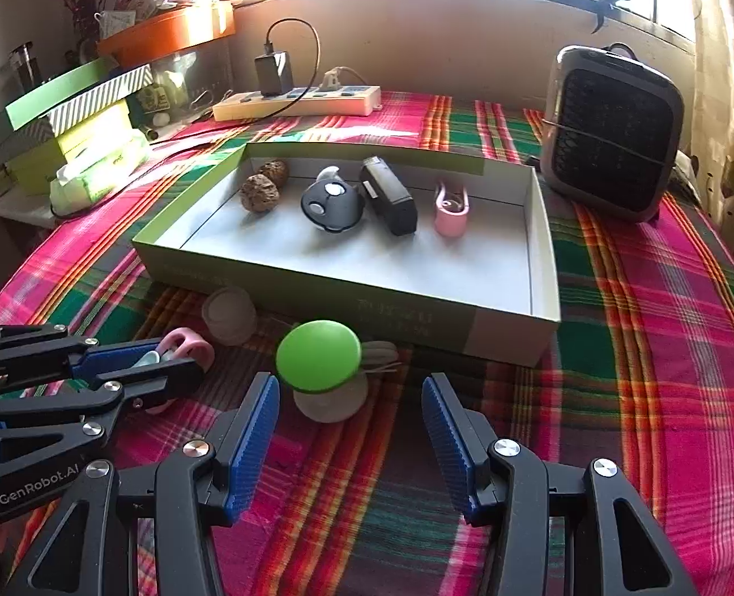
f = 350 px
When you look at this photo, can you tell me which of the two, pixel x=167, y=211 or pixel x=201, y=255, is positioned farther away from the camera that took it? Pixel x=167, y=211.
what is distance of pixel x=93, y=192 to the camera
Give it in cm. 29.3 cm.
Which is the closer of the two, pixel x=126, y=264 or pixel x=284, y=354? Pixel x=284, y=354.
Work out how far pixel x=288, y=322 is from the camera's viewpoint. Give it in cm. 17.9 cm.
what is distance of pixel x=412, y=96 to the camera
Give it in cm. 46.9 cm.
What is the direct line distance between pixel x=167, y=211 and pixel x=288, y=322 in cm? 12.2 cm.
